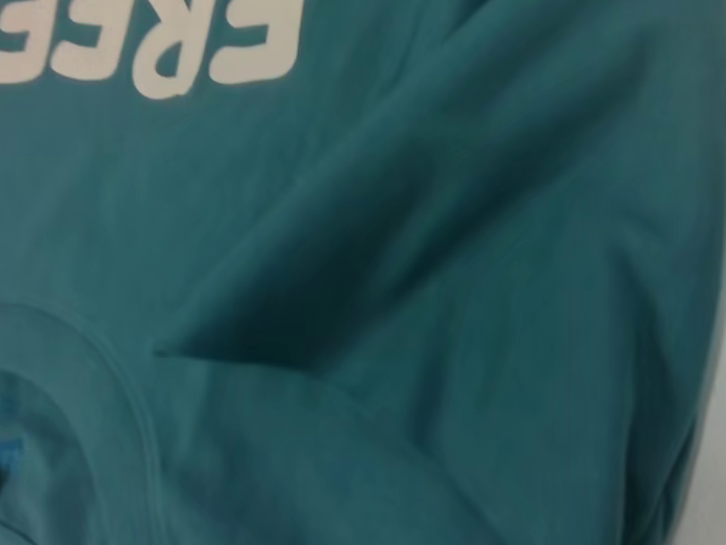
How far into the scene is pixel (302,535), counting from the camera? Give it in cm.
Somewhere near 23.8 cm.

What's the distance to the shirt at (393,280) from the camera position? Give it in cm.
That's 23.9 cm.

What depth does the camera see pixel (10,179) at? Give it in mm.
332 mm from the camera.

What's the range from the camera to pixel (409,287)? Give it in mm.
239 mm from the camera.

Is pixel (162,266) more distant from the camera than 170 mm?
yep

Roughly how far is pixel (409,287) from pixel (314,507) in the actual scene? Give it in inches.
Close to 2.6 in.

